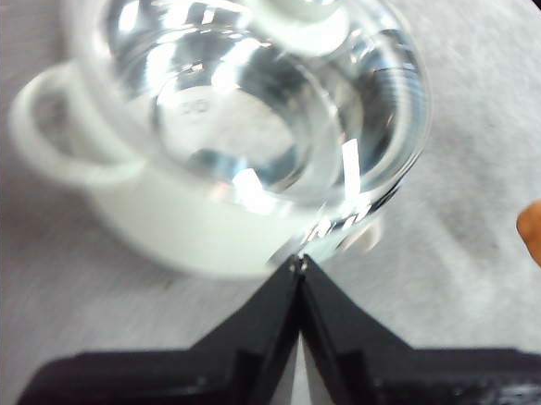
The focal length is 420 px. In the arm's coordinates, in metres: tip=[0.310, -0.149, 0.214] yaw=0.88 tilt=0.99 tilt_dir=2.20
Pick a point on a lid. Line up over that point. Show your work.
Lid: at (268, 83)
Where the gripper would land: (193, 376)
Error right in the picture ≈ 0.027 m
Error up in the picture ≈ 0.248 m
Picture right, in the arm's axes = (cos(yaw), sin(yaw)) = (cos(0.88), sin(0.88)) = (0.637, 0.771)
Picture up, in the arm's axes = (-sin(yaw), cos(yaw)) = (-0.771, 0.637)
Move = error right * picture right + error up * picture up = 0.027 * (0.637, 0.771) + 0.248 * (-0.771, 0.637) = (-0.174, 0.179) m
Target = tip + move = (0.310, -0.149) + (-0.174, 0.179) = (0.136, 0.030) m
Length of the move = sqrt((-0.174)^2 + 0.179^2) = 0.250 m
Lined up already (within 0.02 m)? 0.250 >= 0.02, so no
